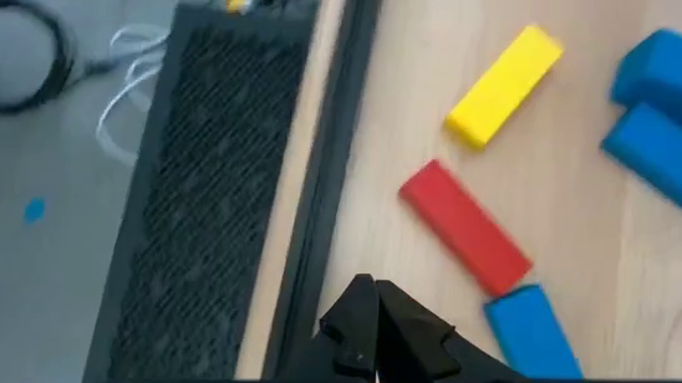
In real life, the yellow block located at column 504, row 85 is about 7.8 centimetres long.
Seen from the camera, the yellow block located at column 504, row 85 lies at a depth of 21.8 centimetres.
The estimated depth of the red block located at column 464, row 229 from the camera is 20.6 centimetres.
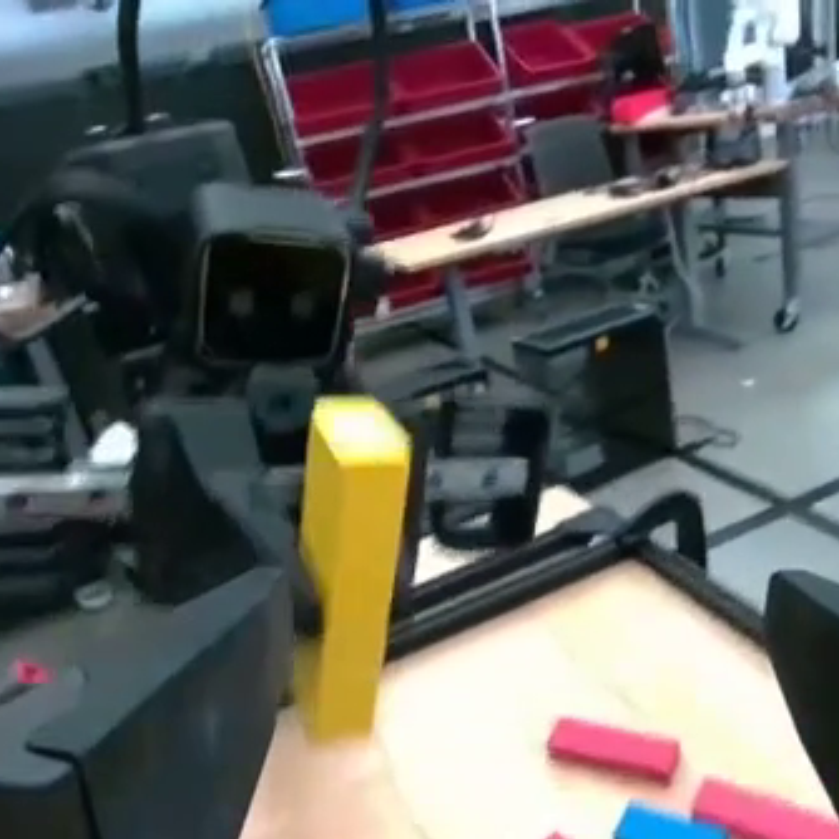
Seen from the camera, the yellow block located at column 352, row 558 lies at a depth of 16.8 centimetres.
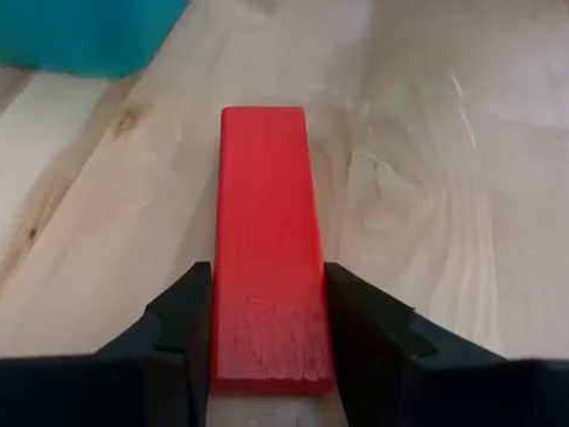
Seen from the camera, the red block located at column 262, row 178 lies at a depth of 10.9 centimetres.
